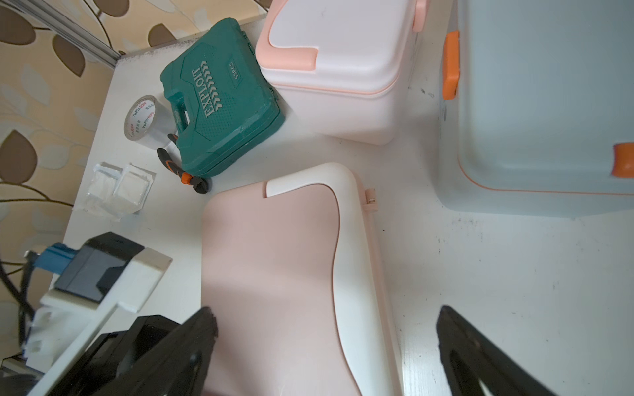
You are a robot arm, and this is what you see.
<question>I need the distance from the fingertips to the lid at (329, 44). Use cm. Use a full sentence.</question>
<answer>The lid at (329, 44) is located 22.0 cm from the end effector's fingertips.</answer>
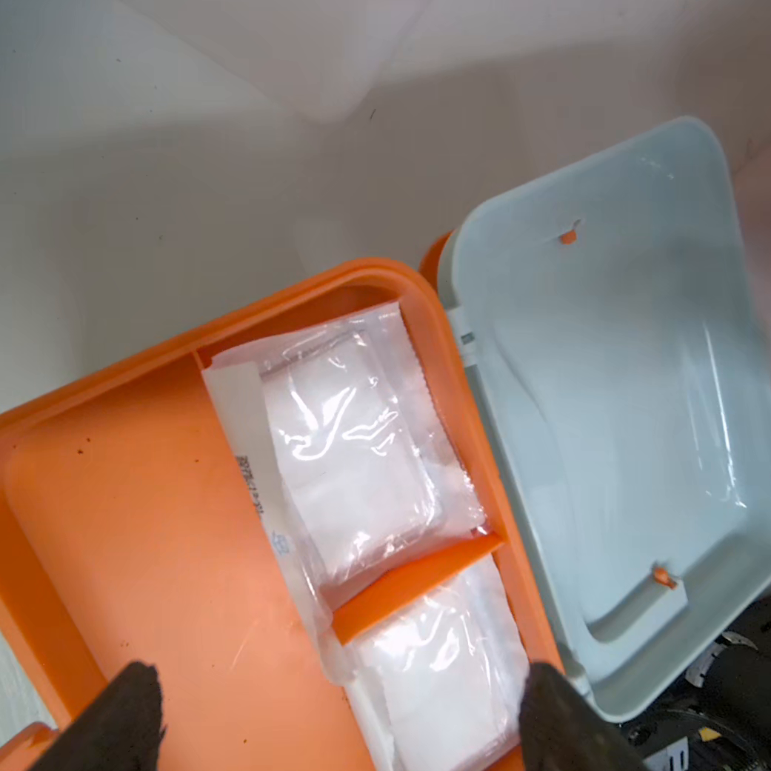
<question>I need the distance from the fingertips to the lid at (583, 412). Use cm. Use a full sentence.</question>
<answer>The lid at (583, 412) is located 17.7 cm from the end effector's fingertips.</answer>
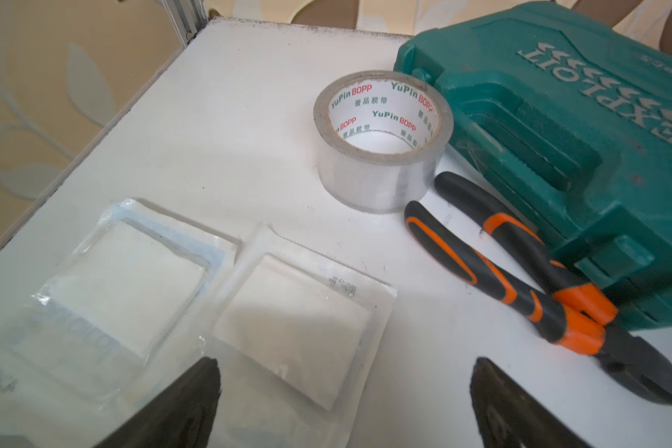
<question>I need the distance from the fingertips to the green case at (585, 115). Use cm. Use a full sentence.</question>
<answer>The green case at (585, 115) is located 20.3 cm from the end effector's fingertips.</answer>
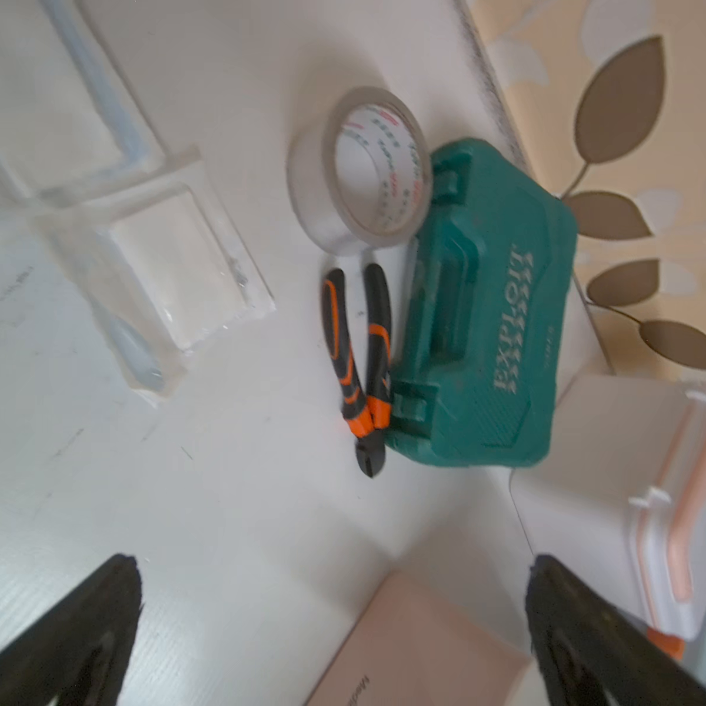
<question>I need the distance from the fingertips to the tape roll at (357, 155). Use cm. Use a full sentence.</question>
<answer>The tape roll at (357, 155) is located 28.6 cm from the end effector's fingertips.</answer>
